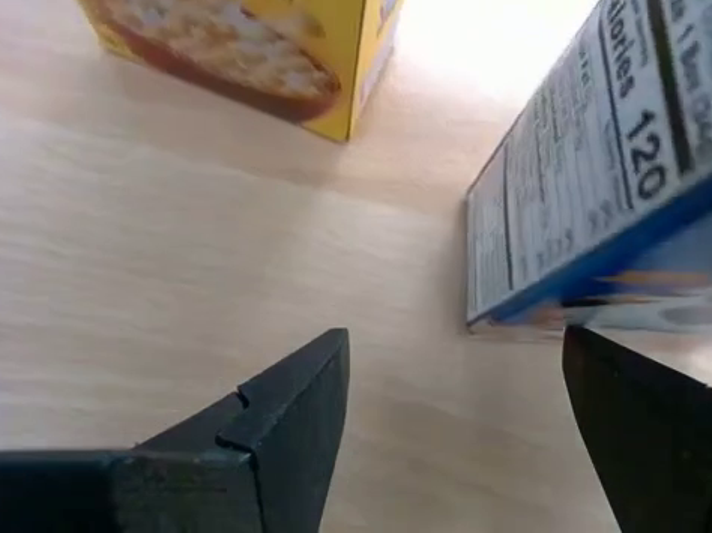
Tell me whether the jaws would still fall short of the box located at (x=284, y=51) once pushed 0.009 metres along their axis.
(A) No
(B) Yes
B
In the wrist camera image, what side-to-side and up-down translation aligns the tool tip with the box located at (x=284, y=51)?
(A) right: 0.040 metres and up: 0.062 metres
(B) left: 0.040 metres and down: 0.062 metres
(C) left: 0.040 metres and up: 0.062 metres
(D) right: 0.040 metres and down: 0.062 metres
C
